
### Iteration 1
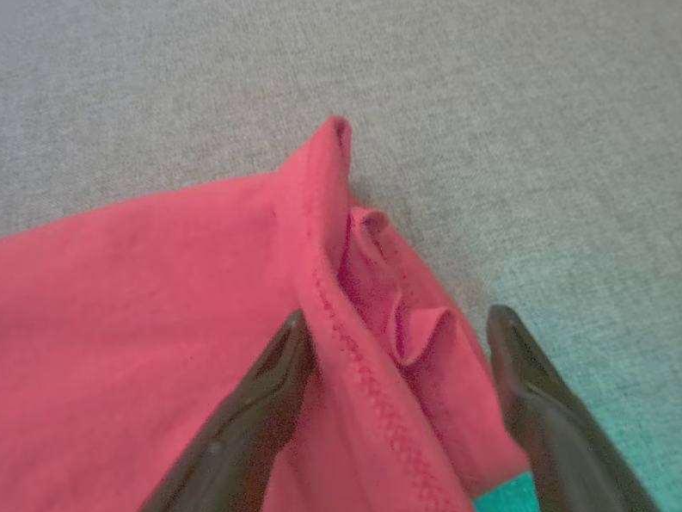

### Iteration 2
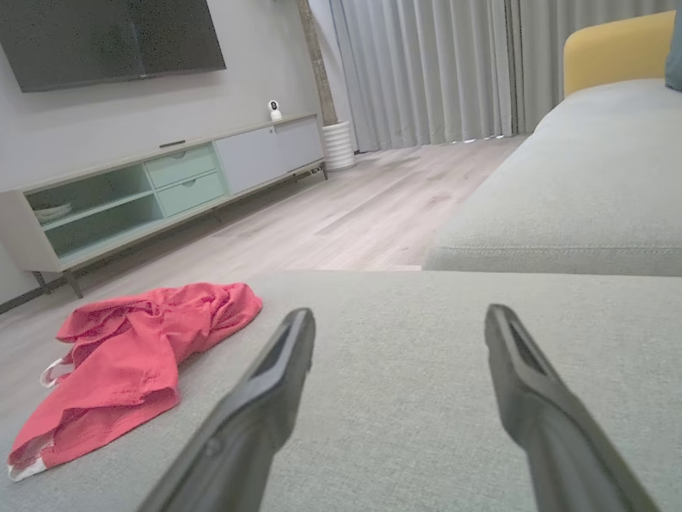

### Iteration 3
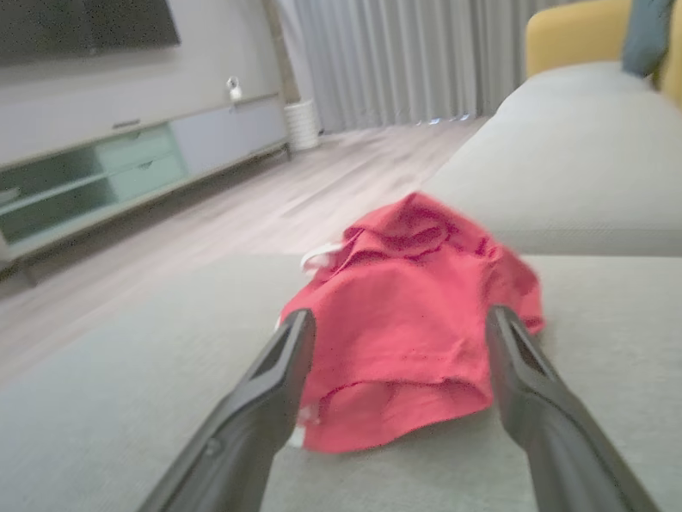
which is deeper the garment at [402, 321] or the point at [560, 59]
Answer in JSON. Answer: {"estimate": "point at [560, 59]"}
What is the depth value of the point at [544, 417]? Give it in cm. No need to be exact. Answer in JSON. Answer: {"estimate_cm": 7}
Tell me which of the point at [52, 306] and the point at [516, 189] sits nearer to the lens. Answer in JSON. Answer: {"estimate": "point at [516, 189]"}
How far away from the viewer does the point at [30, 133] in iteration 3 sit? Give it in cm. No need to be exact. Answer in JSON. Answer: {"estimate_cm": 223}
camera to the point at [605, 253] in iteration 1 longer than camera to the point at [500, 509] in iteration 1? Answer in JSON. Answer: {"estimate": true}
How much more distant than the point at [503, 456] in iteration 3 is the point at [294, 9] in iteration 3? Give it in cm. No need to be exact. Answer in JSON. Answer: {"estimate_cm": 372}
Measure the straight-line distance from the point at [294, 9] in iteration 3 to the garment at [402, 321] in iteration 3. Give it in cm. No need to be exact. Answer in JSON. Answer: {"estimate_cm": 431}
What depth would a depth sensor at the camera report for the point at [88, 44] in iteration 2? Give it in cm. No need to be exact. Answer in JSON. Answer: {"estimate_cm": 226}
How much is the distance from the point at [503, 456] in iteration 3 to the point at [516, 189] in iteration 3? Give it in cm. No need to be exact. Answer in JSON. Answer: {"estimate_cm": 53}
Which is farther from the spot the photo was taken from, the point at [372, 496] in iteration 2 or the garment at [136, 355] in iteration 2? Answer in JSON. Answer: {"estimate": "garment at [136, 355] in iteration 2"}
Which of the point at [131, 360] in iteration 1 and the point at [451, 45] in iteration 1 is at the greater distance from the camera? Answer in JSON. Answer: {"estimate": "point at [451, 45] in iteration 1"}
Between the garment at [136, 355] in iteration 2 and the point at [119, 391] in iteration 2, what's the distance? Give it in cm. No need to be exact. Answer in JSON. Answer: {"estimate_cm": 4}
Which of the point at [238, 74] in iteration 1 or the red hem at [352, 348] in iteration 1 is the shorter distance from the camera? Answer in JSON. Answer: {"estimate": "red hem at [352, 348] in iteration 1"}
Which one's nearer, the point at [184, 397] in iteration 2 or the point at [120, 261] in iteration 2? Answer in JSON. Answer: {"estimate": "point at [184, 397] in iteration 2"}
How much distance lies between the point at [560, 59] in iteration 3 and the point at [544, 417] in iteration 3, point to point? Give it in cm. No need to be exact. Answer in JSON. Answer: {"estimate_cm": 292}
